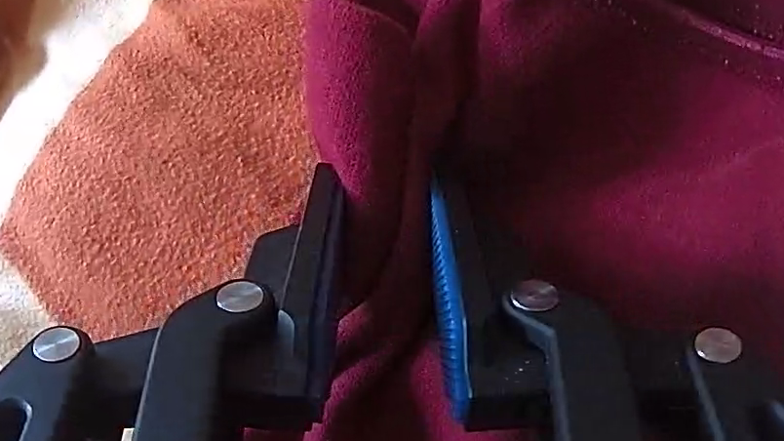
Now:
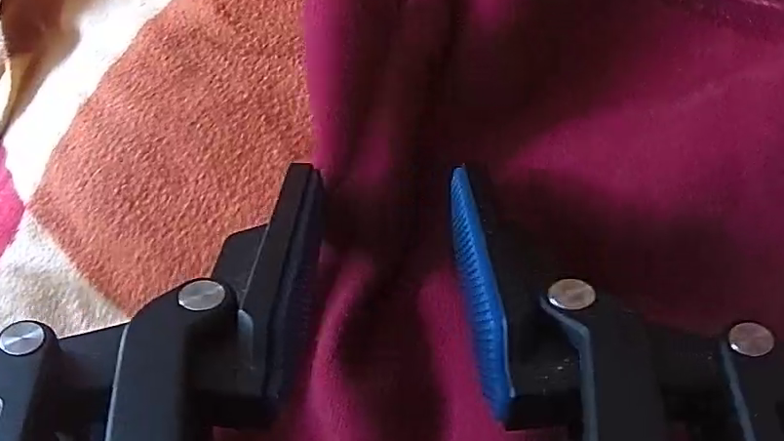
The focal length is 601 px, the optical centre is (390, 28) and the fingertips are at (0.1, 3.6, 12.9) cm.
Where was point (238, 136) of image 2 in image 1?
[213, 177]
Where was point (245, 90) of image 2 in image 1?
[220, 127]
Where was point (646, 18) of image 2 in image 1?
[673, 77]
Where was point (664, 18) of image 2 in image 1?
[693, 77]
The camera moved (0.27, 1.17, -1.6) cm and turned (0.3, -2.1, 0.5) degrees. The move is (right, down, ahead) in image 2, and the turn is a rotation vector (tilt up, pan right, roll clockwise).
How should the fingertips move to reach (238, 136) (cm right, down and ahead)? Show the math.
Same point in image 1: (213, 177)
Lens distortion: too large to triangulate
Estimated depth ≈ 19.2 cm
Right of the camera ≈ -5.0 cm
Down from the camera ≈ 3.6 cm
From the fingertips = (right, down, depth) - fingertips = (-5.0, 3.6, 19.2) - (0.1, 3.6, 12.9) = (-5.1, 0.0, 6.3) cm
Is that point where the fingertips would close? no
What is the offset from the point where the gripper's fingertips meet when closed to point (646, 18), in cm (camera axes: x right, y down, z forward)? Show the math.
Same point in image 1: (673, 77)
Lens distortion: too large to triangulate
Estimated depth ≈ 11.9 cm
Right of the camera ≈ 5.4 cm
Down from the camera ≈ -0.2 cm
From the fingertips = (right, down, depth) - fingertips = (5.4, -0.2, 11.9) - (0.1, 3.6, 12.9) = (5.3, -3.8, -1.0) cm
Is that point where the fingertips would close? no
